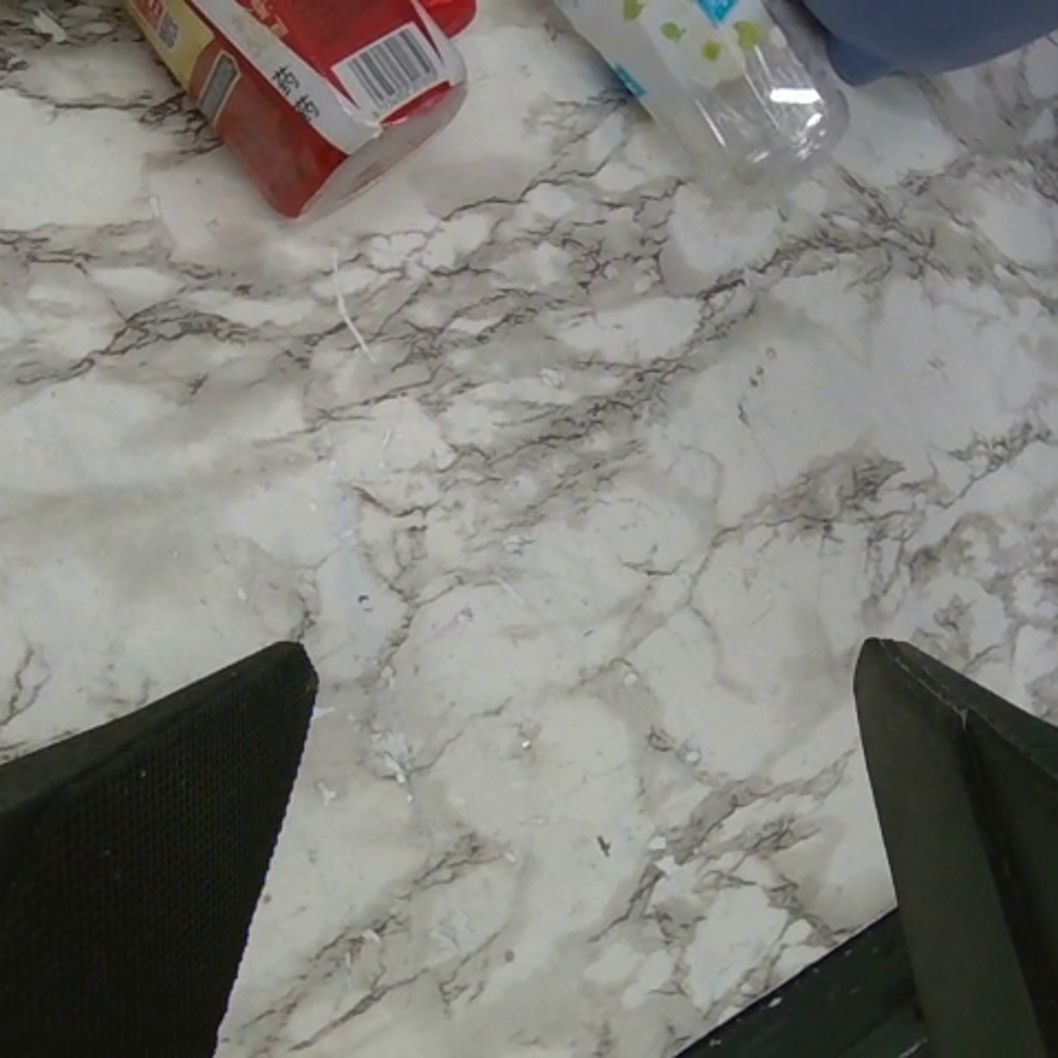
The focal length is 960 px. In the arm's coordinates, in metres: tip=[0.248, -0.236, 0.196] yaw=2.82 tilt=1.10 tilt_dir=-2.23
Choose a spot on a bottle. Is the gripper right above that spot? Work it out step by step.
Bottle: at (713, 60)
Spot straight below the gripper: (272, 660)
Offset right in the picture: about 0.141 m
Offset up in the picture: about 0.229 m
Picture right, in the arm's axes = (cos(yaw), sin(yaw)) = (cos(2.82), sin(2.82)) = (-0.949, 0.316)
Picture up, in the arm's axes = (-sin(yaw), cos(yaw)) = (-0.316, -0.949)
Move = offset right * picture right + offset up * picture up = 0.141 * (-0.949, 0.316) + 0.229 * (-0.316, -0.949) = (-0.206, -0.173) m
Goal = tip + move = (0.248, -0.236) + (-0.206, -0.173) = (0.042, -0.409) m
Distance to move = sqrt((-0.206)^2 + (-0.173)^2) = 0.269 m
Lined up (within 0.02 m)? 0.269 >= 0.02, so no
